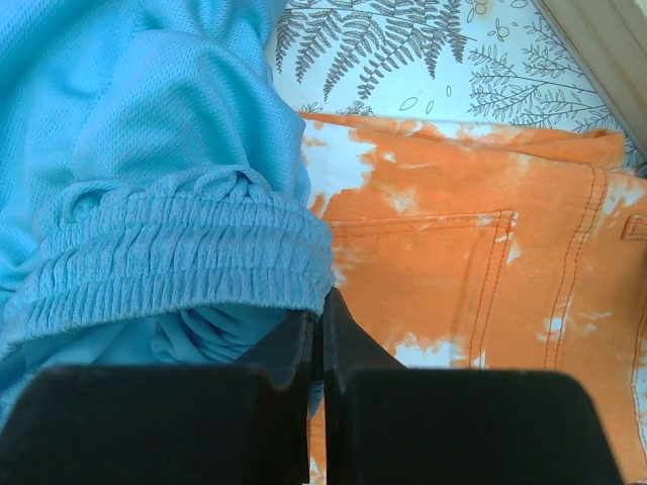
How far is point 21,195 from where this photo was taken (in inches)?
6.55

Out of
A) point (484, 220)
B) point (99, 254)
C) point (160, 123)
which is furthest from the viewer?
point (484, 220)

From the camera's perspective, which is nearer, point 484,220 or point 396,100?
point 484,220

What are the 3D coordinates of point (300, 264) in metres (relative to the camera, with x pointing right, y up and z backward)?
(-0.007, -0.005, -0.126)

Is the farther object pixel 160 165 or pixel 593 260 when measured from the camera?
pixel 593 260

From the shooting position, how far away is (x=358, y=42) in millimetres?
232

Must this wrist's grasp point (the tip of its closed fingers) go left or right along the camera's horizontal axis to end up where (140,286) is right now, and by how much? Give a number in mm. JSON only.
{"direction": "left", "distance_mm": 51}

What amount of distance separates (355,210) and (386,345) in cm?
8.2

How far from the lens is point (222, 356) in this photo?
14.7 centimetres

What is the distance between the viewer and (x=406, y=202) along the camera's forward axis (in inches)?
8.32

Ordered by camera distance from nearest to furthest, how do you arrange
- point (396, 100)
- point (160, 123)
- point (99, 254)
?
point (99, 254) < point (160, 123) < point (396, 100)

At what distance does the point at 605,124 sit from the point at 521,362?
0.16 meters

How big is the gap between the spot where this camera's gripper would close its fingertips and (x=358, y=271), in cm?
7.2

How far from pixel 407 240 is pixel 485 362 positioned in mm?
88

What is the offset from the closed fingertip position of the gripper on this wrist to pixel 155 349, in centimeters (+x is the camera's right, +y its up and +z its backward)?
(-6.1, -1.9, 0.3)

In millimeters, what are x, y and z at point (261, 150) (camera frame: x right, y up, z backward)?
(-27, 42, -173)

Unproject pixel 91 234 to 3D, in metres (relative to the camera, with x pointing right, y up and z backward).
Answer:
(-0.072, 0.004, -0.122)

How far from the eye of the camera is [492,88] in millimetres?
243

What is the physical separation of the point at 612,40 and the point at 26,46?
28.9 centimetres

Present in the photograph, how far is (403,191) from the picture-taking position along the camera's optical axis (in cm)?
20.9

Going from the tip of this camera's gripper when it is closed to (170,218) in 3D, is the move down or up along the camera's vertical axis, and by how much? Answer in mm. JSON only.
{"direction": "up", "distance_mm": 28}

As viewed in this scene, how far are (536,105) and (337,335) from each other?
0.746 feet

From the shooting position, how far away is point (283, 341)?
93 mm

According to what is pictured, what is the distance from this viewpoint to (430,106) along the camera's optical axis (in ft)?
0.79

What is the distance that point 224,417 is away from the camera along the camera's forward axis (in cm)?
3.1

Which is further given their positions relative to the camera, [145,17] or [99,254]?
[145,17]

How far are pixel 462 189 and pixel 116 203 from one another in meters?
0.16
